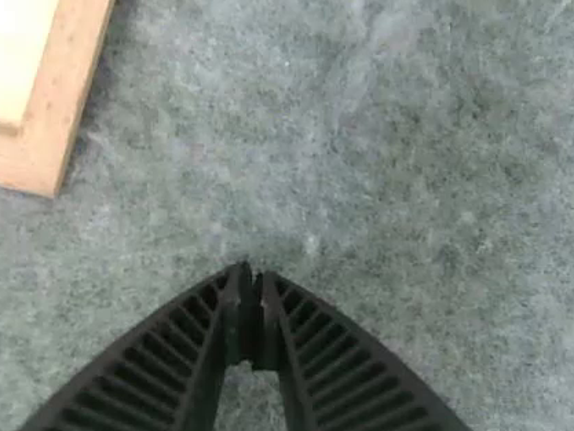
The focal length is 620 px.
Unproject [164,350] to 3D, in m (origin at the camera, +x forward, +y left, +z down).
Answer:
(0.105, 0.020, 0.022)

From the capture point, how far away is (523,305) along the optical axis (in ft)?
0.515

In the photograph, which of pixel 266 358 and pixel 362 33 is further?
pixel 362 33

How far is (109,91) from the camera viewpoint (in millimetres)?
134

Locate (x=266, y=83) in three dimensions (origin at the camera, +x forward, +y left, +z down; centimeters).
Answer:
(14.2, 0.5, -3.0)

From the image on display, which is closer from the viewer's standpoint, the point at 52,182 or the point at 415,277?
the point at 52,182

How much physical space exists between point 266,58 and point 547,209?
0.266 ft

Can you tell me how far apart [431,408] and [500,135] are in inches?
3.50

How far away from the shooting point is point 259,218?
139 millimetres

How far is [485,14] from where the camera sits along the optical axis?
6.22 inches

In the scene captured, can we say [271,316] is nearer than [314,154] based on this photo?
Yes

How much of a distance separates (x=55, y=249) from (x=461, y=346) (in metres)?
0.095

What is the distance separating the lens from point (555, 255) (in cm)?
16.0

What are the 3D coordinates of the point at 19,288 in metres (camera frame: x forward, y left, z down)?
(0.128, 0.054, 0.015)

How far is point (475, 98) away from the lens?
0.511 ft

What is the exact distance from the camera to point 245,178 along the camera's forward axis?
0.139 meters

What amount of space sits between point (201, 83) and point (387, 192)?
5.0 cm

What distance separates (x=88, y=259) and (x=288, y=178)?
46 mm

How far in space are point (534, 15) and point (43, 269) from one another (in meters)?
0.135

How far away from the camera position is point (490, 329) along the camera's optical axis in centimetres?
15.4

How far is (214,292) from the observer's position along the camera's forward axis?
120 mm
